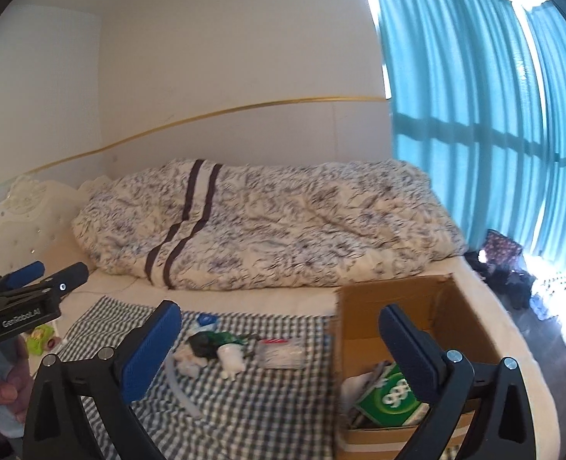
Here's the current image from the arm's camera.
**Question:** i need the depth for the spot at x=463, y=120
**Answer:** Approx. 1.081 m

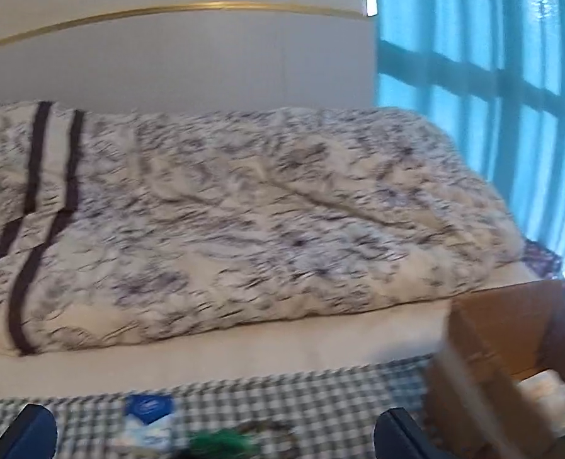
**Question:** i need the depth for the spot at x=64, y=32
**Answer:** Approx. 0.990 m

